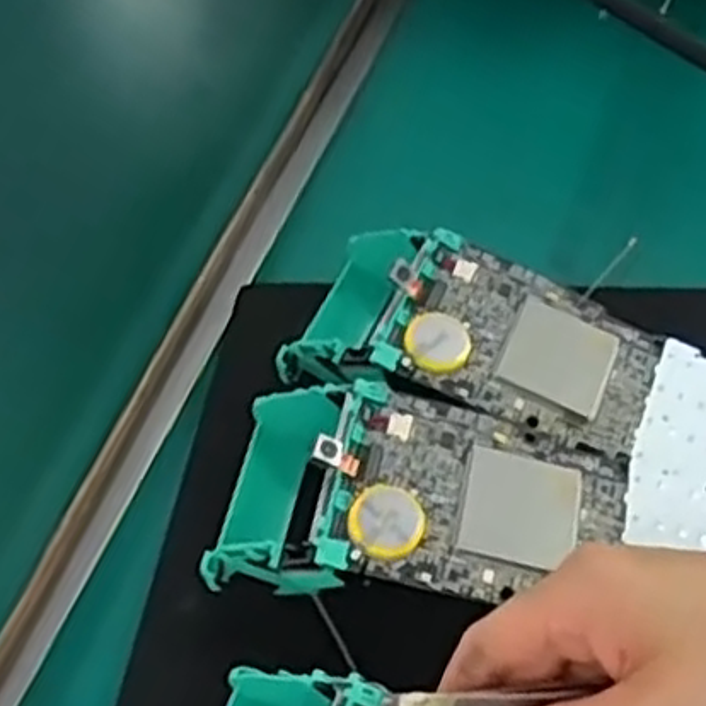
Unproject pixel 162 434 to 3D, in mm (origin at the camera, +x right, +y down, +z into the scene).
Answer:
(-75, 33, 445)

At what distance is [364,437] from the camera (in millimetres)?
358

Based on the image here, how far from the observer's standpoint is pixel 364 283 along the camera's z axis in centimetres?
45.7

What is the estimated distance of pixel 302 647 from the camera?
1.225ft

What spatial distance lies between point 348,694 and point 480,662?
0.125 ft

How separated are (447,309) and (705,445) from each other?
111 millimetres

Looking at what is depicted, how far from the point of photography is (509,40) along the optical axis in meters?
0.63

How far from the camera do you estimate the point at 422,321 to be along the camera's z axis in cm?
38.2

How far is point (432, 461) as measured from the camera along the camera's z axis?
1.172ft

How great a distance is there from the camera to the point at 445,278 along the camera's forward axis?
400mm

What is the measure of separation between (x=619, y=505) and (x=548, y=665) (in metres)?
0.08

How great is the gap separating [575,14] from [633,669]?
439 mm

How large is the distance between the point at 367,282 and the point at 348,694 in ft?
0.66

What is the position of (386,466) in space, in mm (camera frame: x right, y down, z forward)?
(13, 38, 354)

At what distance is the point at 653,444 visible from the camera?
1.233 feet

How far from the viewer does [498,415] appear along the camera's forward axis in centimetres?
37.3

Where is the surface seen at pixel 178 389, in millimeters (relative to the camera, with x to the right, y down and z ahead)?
(-72, 15, 459)
